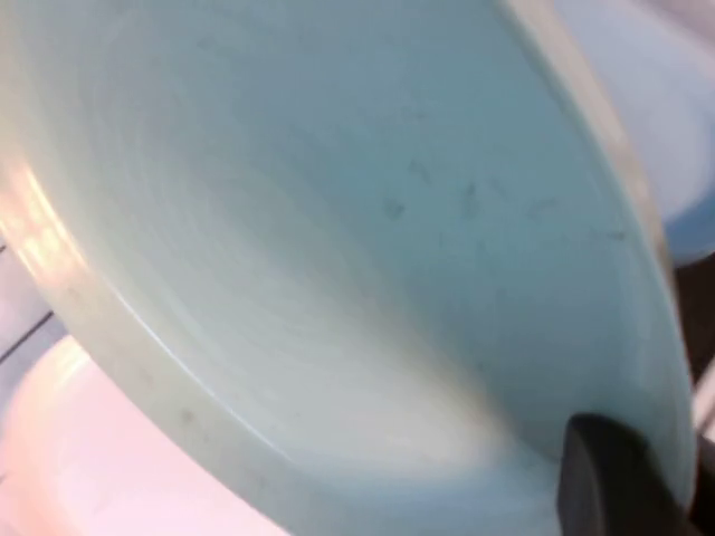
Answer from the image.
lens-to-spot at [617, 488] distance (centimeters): 8.7
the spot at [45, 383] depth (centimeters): 39.9
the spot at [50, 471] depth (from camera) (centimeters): 39.4
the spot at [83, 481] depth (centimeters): 39.5
